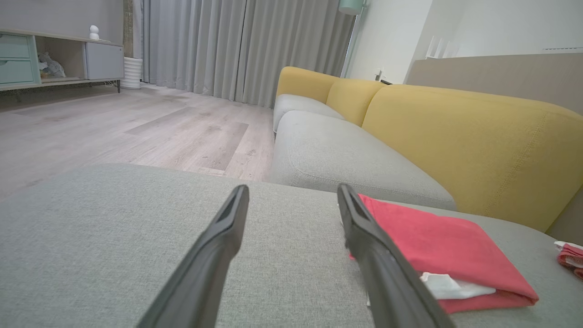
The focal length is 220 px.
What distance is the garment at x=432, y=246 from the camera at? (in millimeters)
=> approximately 245 millimeters
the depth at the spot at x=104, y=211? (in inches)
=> approximately 10.1 inches
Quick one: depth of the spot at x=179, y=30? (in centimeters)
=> approximately 302.3 centimeters
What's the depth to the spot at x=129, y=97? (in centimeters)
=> approximately 223.8 centimeters
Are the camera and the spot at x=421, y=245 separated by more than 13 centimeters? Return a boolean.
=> true
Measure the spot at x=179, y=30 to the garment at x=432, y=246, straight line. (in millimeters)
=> approximately 3865 millimeters
